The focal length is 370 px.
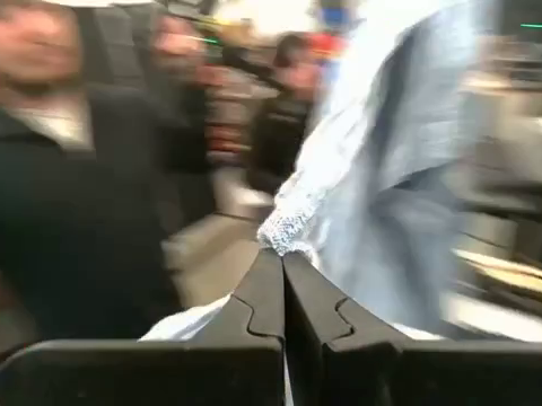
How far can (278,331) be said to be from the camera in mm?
60

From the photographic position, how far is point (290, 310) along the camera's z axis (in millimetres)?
82

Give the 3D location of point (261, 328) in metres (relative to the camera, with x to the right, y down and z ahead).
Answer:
(-0.002, 0.021, 0.061)

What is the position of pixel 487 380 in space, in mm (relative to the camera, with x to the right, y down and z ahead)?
(20, 17, 35)

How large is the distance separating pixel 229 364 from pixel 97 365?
12 mm

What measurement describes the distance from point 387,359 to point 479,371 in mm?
10

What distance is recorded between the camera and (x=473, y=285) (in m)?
0.88

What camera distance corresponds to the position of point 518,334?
0.75 meters

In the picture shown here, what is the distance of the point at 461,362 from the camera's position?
3.5 centimetres

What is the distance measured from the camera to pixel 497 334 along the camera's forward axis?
75.4 cm

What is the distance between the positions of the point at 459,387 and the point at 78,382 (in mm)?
36

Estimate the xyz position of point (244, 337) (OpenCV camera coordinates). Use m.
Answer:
(-0.004, 0.021, 0.058)

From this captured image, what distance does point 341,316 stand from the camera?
2.63 inches

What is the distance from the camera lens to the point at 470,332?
76.9 centimetres

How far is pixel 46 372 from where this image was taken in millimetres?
32
